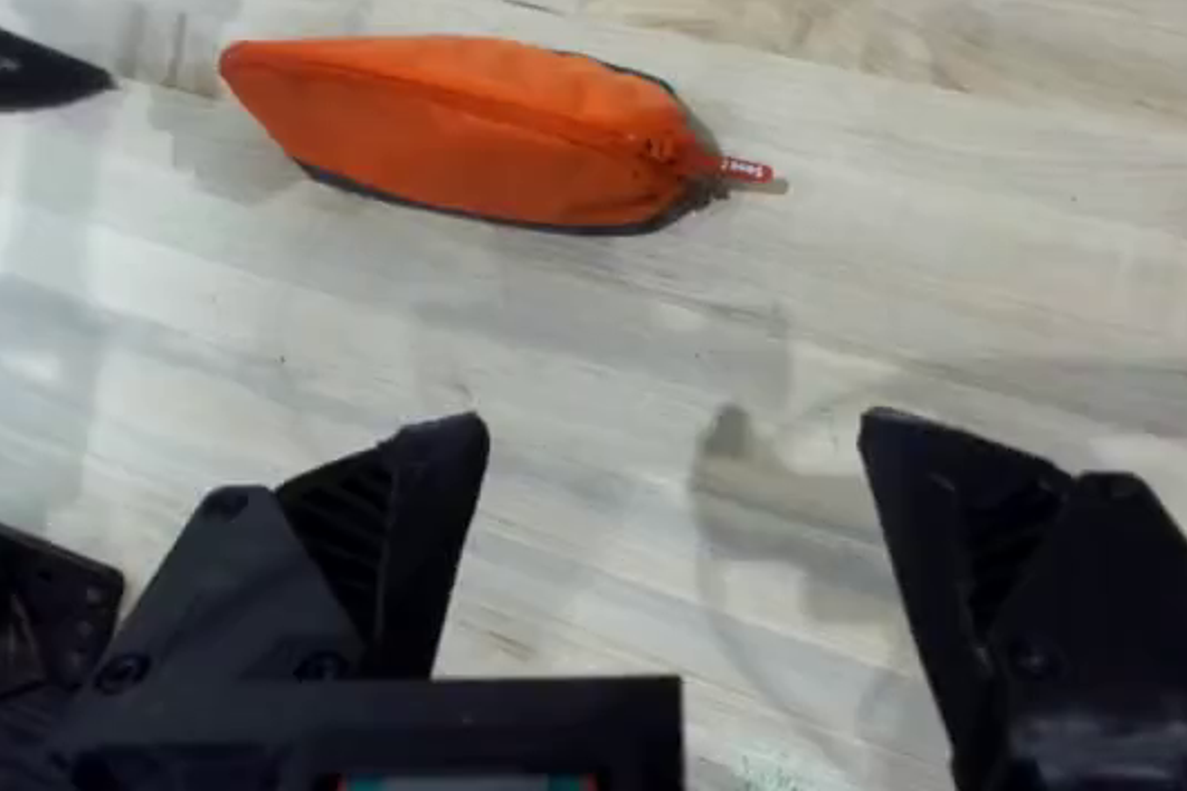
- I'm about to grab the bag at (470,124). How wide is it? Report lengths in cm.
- Something like 8.6 cm.
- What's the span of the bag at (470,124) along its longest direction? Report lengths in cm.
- around 24.4 cm
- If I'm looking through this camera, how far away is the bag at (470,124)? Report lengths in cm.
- Maybe 35.4 cm.
